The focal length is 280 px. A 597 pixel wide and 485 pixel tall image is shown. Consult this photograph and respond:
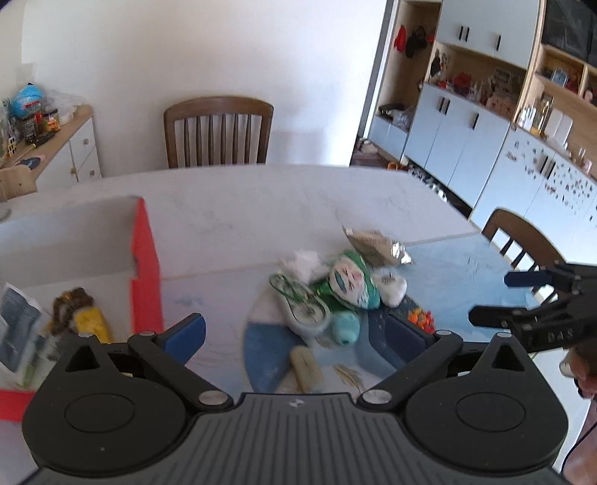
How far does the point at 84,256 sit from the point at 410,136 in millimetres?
2790

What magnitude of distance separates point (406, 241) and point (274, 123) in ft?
3.183

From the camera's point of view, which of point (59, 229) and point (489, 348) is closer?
point (489, 348)

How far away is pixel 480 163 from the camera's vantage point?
69.46 inches

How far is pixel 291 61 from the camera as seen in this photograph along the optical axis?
3.321ft

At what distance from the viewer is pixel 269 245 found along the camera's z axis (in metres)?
0.402

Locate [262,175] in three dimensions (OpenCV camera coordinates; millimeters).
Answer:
(-68, -150, 557)

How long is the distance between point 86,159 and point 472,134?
2473 millimetres

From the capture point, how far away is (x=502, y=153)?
1.558m

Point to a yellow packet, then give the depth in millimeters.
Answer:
(91,323), 222 millimeters

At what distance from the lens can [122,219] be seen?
0.272 meters

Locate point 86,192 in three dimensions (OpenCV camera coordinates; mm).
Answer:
(-420, -112, 436)

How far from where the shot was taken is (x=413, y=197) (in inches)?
23.52

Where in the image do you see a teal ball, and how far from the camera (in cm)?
(345,327), 28.9 cm

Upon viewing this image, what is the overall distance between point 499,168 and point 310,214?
1.956 metres

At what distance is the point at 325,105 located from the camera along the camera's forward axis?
1216 millimetres

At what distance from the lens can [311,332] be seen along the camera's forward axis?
0.288 m

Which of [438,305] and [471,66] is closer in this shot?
[438,305]

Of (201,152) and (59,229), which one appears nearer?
(59,229)
